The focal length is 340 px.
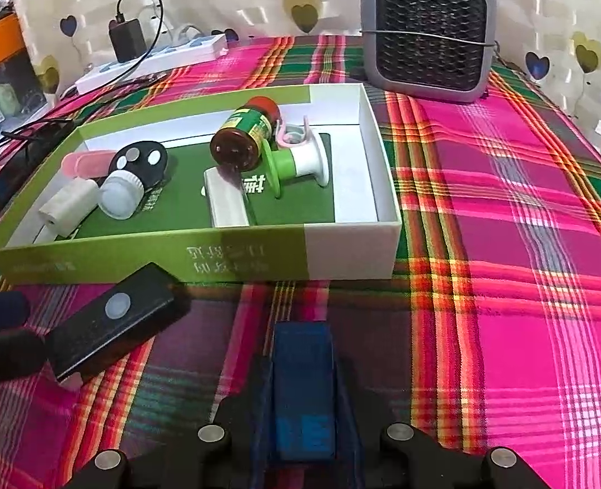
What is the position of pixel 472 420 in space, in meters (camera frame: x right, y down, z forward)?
(0.065, 0.064, 0.104)

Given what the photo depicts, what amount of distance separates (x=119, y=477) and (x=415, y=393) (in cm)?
10.3

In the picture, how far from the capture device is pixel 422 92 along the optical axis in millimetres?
272

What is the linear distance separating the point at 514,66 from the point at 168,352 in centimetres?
57.1

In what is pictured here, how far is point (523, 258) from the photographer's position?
152mm

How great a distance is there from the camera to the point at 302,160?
17.7cm

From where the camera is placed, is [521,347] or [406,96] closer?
[521,347]

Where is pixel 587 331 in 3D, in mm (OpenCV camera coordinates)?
(141, 38, 119)

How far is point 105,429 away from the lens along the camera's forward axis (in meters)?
0.110

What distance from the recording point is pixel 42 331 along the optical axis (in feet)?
0.474

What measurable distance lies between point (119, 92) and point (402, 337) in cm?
47.1

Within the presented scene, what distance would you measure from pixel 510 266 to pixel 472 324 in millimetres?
43

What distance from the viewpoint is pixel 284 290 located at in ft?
0.494

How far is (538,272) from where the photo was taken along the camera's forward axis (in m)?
0.145

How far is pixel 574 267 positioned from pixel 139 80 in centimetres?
51.1

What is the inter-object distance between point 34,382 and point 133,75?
46.5cm

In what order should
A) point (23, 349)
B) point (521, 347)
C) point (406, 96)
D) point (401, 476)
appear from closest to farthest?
point (401, 476) → point (23, 349) → point (521, 347) → point (406, 96)

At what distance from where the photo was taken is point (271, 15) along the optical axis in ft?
1.496

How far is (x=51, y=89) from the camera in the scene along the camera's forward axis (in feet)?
1.467

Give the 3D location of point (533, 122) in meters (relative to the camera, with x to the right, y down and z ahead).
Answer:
(0.224, -0.126, 0.261)

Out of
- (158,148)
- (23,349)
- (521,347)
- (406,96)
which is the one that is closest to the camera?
(23,349)

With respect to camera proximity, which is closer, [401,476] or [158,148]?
[401,476]

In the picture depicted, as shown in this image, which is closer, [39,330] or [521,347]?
[521,347]
